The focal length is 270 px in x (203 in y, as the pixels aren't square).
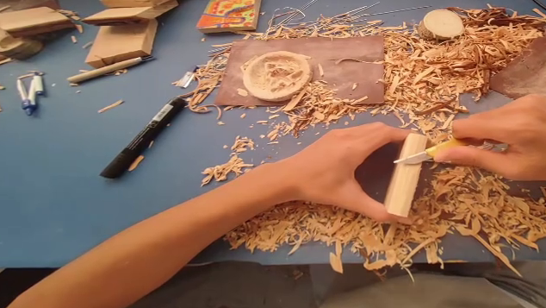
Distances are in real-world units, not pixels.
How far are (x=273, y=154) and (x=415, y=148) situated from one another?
0.585ft

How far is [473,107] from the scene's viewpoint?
260mm

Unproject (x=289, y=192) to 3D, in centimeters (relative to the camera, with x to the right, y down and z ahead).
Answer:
(1.7, 4.6, 28.0)

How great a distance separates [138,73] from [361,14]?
14.16 inches

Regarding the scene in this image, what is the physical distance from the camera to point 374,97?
0.304 metres

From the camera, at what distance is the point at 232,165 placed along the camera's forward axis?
0.364 meters

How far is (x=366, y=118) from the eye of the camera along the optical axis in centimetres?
31.2

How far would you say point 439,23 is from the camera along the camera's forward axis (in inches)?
10.69

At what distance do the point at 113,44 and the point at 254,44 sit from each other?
0.220 metres

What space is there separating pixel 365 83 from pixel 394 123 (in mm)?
78

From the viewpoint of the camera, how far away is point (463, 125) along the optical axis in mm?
188

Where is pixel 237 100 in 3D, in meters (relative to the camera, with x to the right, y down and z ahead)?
(-0.048, -0.094, 0.382)

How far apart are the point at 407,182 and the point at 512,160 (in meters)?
0.083

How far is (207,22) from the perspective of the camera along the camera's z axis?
0.420 m

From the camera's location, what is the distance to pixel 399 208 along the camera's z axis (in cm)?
20.7

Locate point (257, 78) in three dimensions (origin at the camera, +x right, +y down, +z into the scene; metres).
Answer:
(-0.024, -0.131, 0.369)

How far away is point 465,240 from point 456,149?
0.413 feet

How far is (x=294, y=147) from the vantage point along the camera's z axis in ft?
1.118
